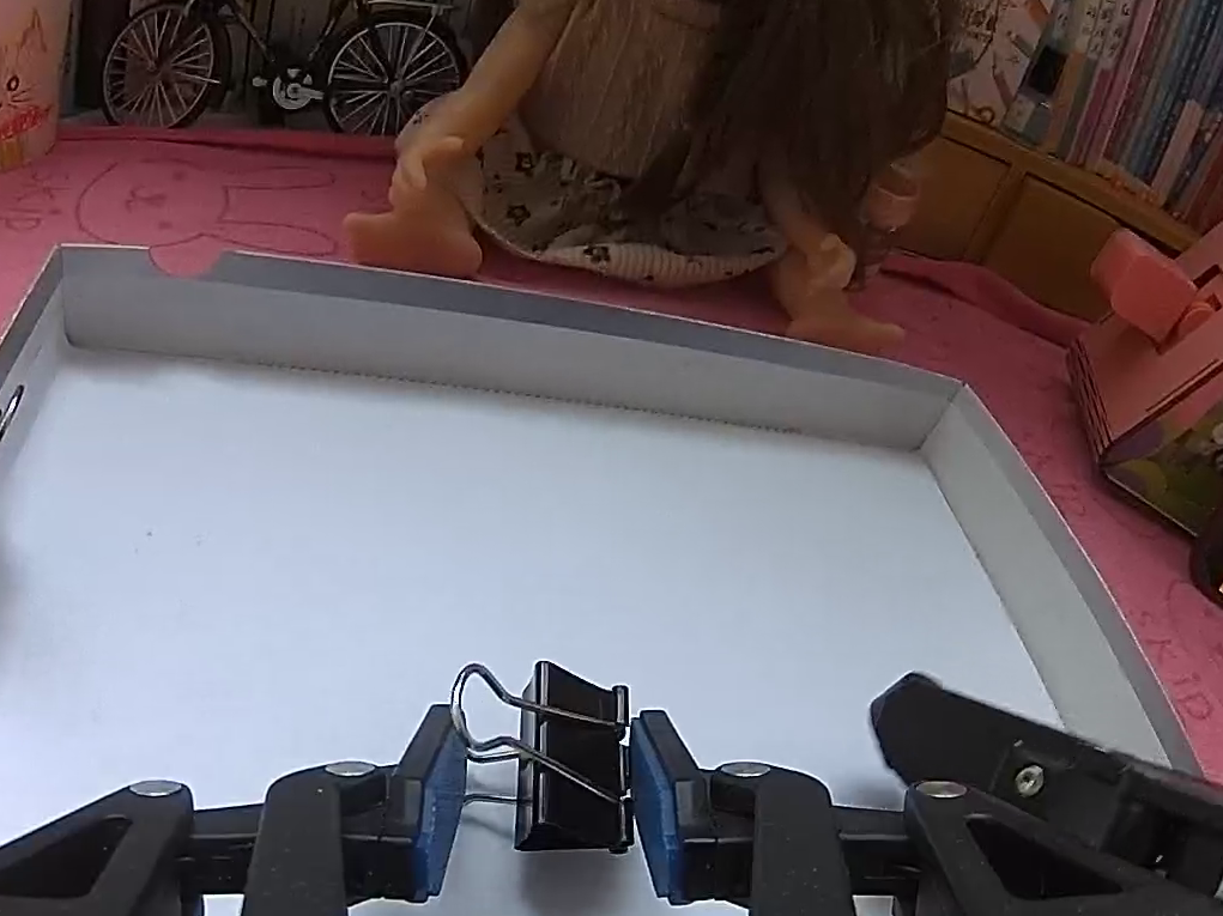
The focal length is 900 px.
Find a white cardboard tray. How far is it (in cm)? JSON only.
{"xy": [276, 492], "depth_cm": 21.5}
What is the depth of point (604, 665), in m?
0.207
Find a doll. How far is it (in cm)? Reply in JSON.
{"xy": [709, 82], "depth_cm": 30.1}
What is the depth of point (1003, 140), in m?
0.414
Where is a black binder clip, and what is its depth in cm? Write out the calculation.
Location: (569, 746)
Edges: (538, 662), (544, 849)
Size in the image = √((544 - 538)² + (849 - 662)²) = 187 px
True size ≈ 3.4 cm
Depth = focal length · true size / size in the image = 900 · 3.4 / 187 = 16.4 cm
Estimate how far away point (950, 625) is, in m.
0.252
